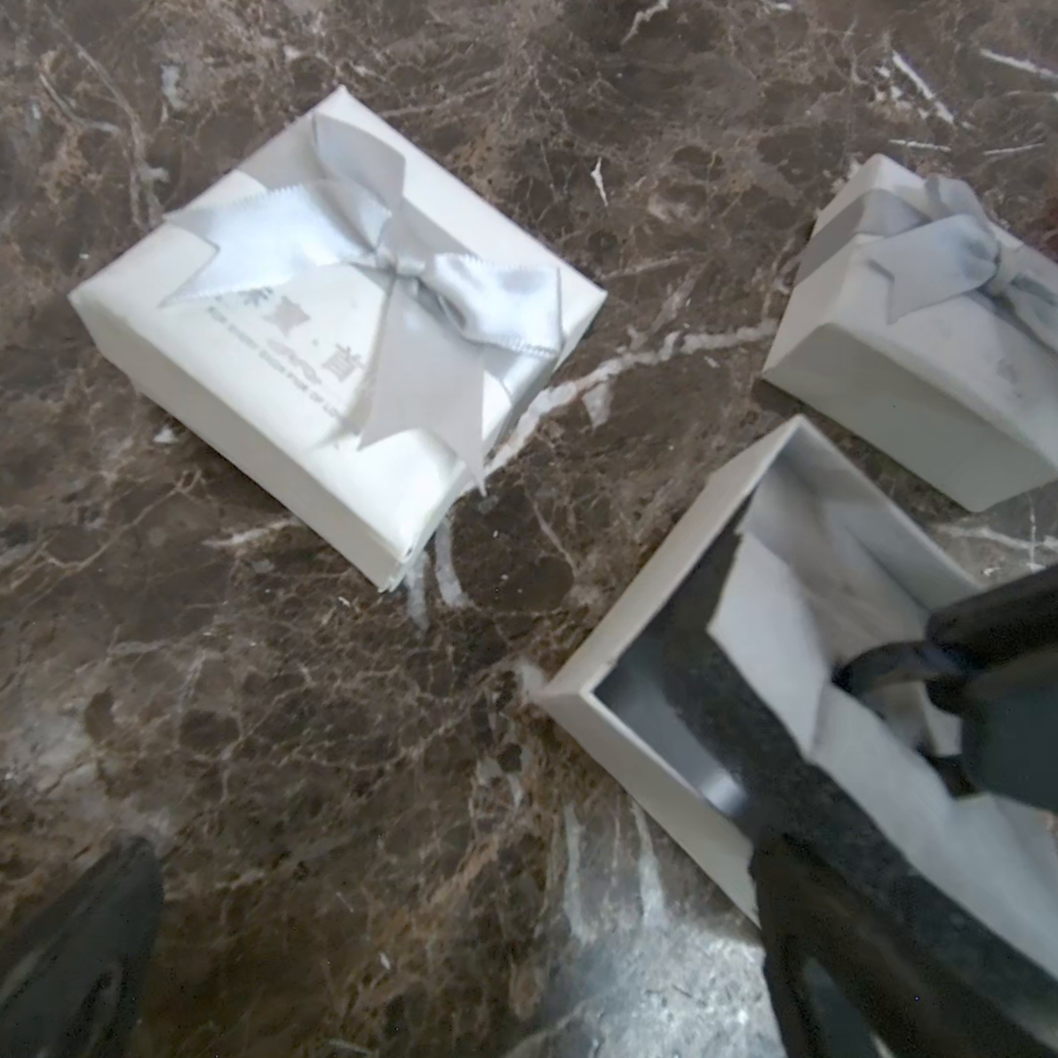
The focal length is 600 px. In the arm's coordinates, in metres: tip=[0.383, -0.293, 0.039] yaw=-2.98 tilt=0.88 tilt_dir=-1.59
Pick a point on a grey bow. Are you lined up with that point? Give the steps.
Grey bow: at (957, 260)
Where the gripper would land if it went straight down: (427, 851)
Offset right in the image ≈ 0.143 m
Offset up in the image ≈ 0.138 m
Image right, in the arm's axes = (cos(yaw), sin(yaw)) = (cos(-2.98), sin(-2.98)) = (-0.987, -0.161)
Image up, in the arm's axes = (-sin(yaw), cos(yaw)) = (0.161, -0.987)
Move = offset right * image right + offset up * image up = 0.143 * (-0.987, -0.161) + 0.138 * (0.161, -0.987) = (-0.119, -0.159) m
Goal = tip + move = (0.383, -0.293) + (-0.119, -0.159) = (0.264, -0.452) m
Length of the move = sqrt((-0.119)^2 + (-0.159)^2) = 0.199 m
Lined up (within 0.02 m)? 0.199 >= 0.02, so no
